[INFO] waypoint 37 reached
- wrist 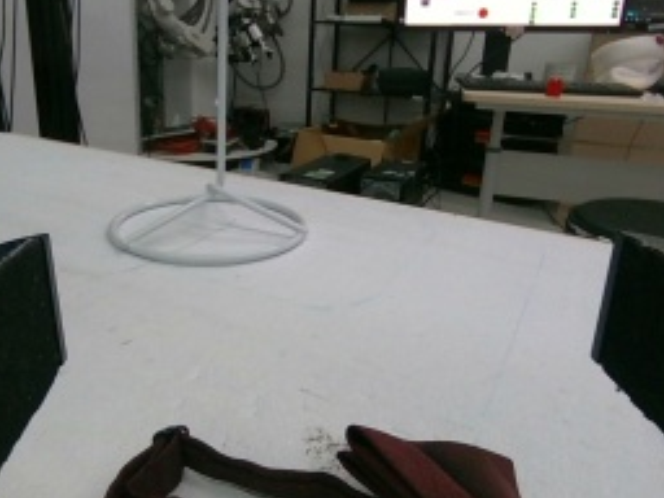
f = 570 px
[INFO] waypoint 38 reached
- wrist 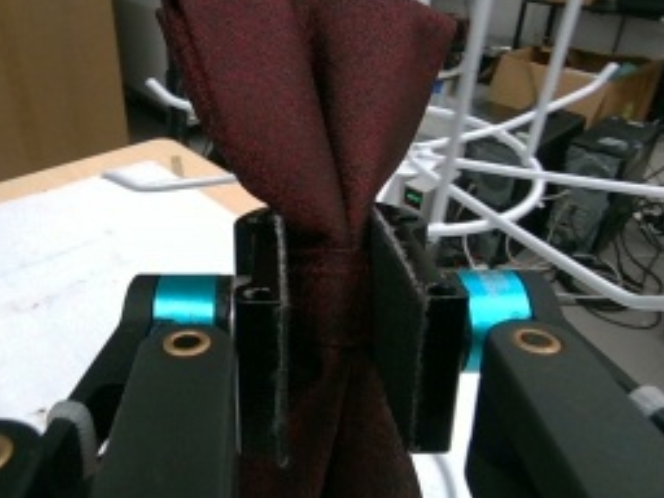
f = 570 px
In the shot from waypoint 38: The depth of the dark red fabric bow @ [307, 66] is 0.10 metres.
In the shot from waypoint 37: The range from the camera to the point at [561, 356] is 0.27 metres.
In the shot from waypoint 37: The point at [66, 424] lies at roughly 0.19 metres from the camera.
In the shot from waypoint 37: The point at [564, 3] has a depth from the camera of 1.70 metres.
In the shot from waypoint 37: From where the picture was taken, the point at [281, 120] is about 3.76 metres away.
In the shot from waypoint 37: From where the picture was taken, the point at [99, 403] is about 0.21 metres away.
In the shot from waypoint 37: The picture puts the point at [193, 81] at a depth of 3.20 metres.
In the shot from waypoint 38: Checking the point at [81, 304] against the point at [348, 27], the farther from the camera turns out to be the point at [81, 304].
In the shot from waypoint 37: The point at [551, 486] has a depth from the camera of 0.19 metres.
